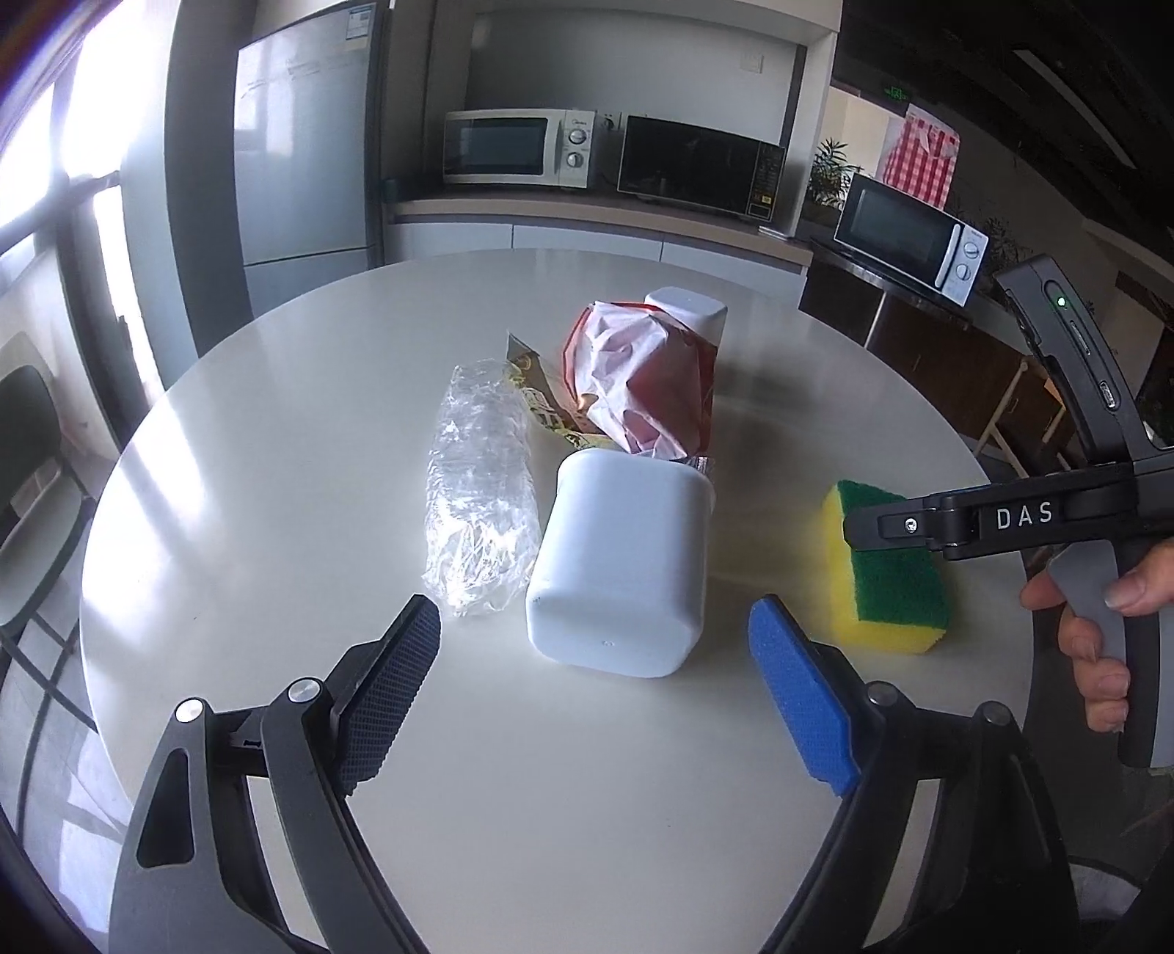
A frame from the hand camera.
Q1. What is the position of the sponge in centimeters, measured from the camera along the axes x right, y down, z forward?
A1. 13.1, 5.3, 16.2

